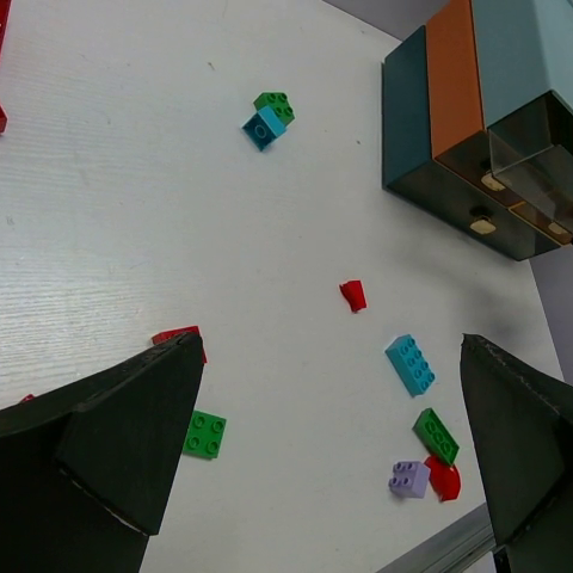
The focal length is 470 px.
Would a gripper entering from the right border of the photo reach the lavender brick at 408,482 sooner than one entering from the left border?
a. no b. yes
b
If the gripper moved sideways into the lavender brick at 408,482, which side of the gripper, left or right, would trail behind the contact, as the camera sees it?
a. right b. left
b
